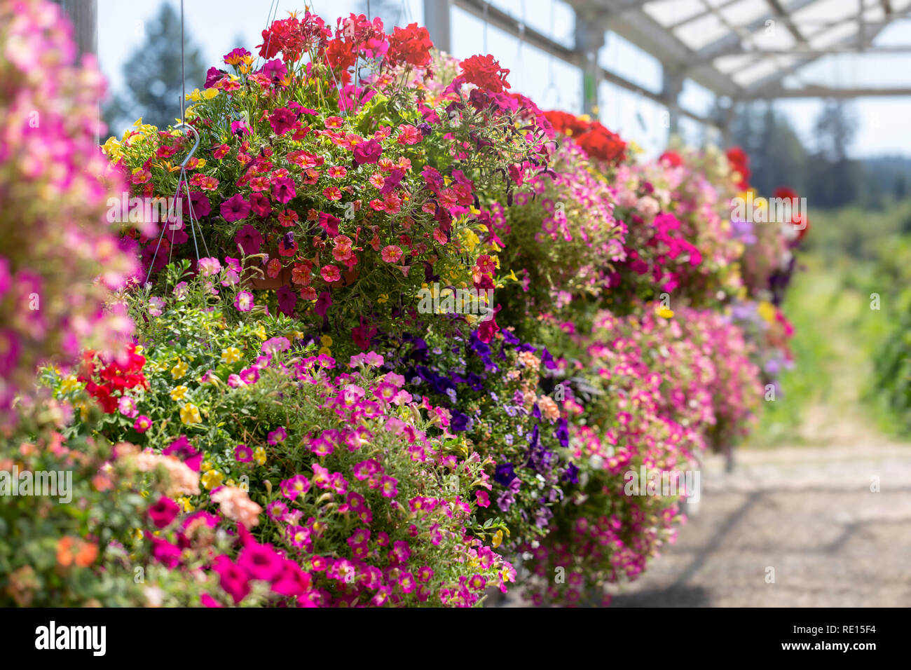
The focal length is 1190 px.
Q1. Can you tell how far the red flower cluster at (589, 137) is from the camera, in cm? Digits only.
A1. 338

Q2. Tell me the actual length of the red flower cluster at (589, 137). Use cm. Digits only.
A2. 26

